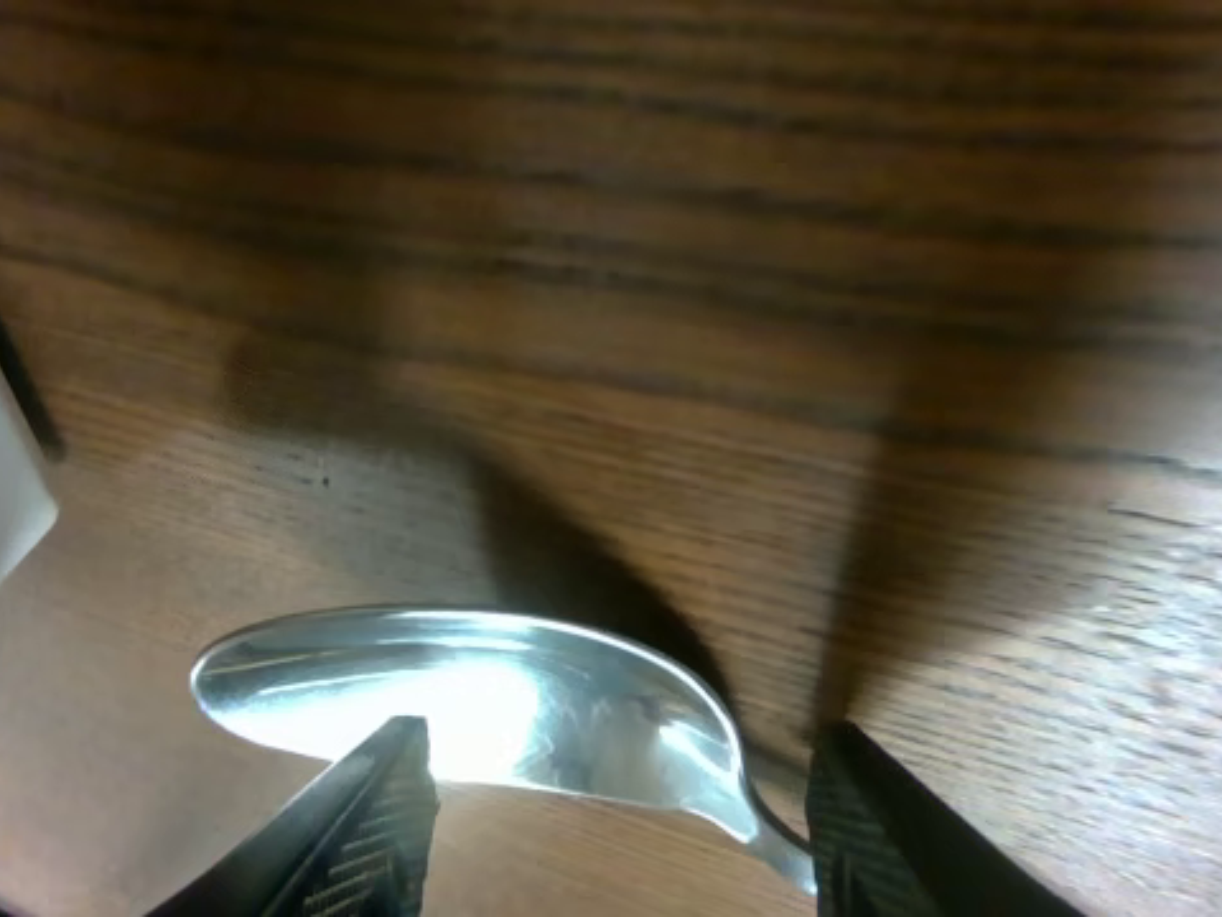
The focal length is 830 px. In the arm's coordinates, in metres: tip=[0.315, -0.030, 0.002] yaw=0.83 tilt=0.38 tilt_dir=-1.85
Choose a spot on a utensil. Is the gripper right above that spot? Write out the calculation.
Utensil: pixel (563, 711)
Spot straight below the gripper: (625, 722)
Offset right in the picture ≈ -0.008 m
Offset up in the picture ≈ 0.001 m
Picture right, in the arm's axes = (cos(yaw), sin(yaw)) = (cos(0.83), sin(0.83)) = (0.675, 0.738)
Picture up, in the arm's axes = (-sin(yaw), cos(yaw)) = (-0.738, 0.675)
Move = offset right × picture right + offset up × picture up = -0.008 × (0.675, 0.738) + 0.001 × (-0.738, 0.675) = (-0.006, -0.005) m
Target = tip + move = (0.315, -0.030) + (-0.006, -0.005) = (0.309, -0.035) m
Distance to move = √((-0.006)² + (-0.005)²) = 0.008 m
Lined up (within 0.02 m)? 0.008 < 0.02, so yes
